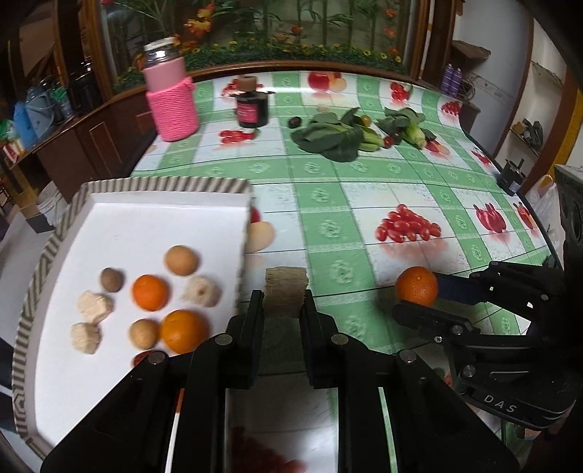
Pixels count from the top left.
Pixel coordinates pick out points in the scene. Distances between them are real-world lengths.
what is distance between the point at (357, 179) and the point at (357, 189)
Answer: 0.8 in.
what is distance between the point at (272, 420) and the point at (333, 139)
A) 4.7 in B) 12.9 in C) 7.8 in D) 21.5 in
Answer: B
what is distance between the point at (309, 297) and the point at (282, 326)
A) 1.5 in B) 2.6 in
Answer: B
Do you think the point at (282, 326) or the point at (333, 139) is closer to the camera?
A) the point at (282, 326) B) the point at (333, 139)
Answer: A
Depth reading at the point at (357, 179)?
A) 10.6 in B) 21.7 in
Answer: A
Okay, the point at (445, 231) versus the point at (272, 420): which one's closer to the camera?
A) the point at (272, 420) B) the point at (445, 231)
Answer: A
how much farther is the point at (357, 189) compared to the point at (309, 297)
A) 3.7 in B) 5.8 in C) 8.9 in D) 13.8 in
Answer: B
